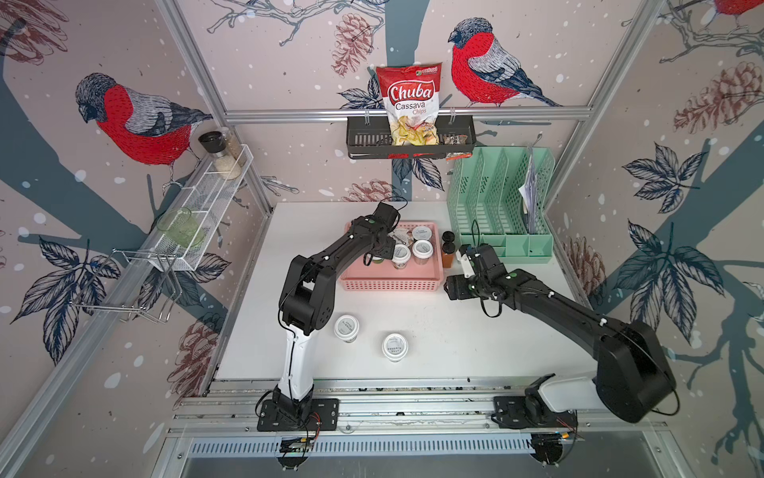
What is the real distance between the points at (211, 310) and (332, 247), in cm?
56.6
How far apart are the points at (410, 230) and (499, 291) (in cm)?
50.1
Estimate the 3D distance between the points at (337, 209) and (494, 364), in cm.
82.8
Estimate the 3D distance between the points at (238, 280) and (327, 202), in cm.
46.2
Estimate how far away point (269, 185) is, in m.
1.20
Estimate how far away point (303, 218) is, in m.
1.22
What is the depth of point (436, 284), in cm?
93.4
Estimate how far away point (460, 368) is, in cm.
84.1
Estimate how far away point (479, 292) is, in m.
0.73
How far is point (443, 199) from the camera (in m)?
1.26
